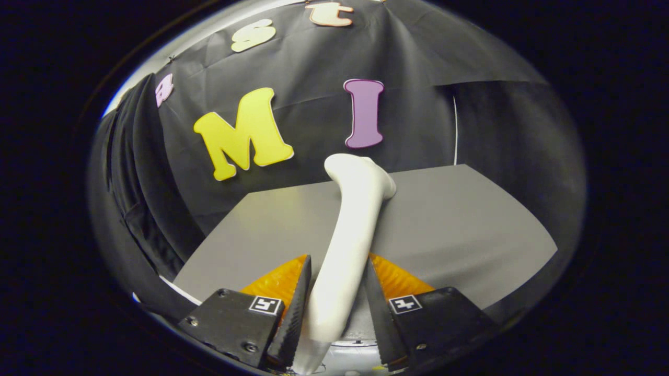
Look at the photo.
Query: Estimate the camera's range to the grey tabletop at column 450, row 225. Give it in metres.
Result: I'd say 0.152 m.
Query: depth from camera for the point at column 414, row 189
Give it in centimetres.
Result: I'd estimate 23.9 cm.
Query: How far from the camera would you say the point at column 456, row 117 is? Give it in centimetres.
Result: 41.9 cm or so.
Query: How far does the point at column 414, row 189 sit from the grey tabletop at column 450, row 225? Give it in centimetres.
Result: Just about 9.9 cm.
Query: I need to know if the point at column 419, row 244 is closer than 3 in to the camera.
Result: No
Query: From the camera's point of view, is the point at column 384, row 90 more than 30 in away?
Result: No
